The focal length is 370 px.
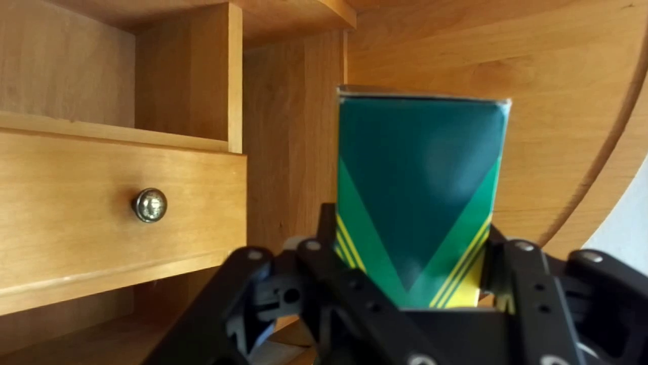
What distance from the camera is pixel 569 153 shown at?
11.77 inches

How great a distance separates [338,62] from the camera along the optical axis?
1.303ft

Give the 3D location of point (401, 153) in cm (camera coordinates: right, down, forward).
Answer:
(2.5, -1.0, 12.3)

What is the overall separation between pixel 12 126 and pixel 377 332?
20.9 centimetres

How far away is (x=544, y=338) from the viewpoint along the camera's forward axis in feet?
0.248

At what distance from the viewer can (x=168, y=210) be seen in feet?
0.833

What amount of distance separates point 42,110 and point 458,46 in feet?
1.253

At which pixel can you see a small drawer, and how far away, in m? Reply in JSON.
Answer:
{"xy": [121, 202], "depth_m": 0.226}

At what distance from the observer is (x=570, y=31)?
0.980 ft

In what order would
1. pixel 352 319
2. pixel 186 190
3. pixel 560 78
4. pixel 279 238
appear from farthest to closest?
1. pixel 279 238
2. pixel 560 78
3. pixel 186 190
4. pixel 352 319

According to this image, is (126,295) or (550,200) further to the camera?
(126,295)

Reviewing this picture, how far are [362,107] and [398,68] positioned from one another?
0.890 ft

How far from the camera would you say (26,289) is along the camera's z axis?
0.615ft

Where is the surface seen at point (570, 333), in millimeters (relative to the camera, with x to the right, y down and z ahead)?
(51, 31, 77)

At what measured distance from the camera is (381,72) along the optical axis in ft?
1.236

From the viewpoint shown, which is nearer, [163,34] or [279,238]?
[163,34]

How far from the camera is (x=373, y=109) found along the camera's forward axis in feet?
0.392
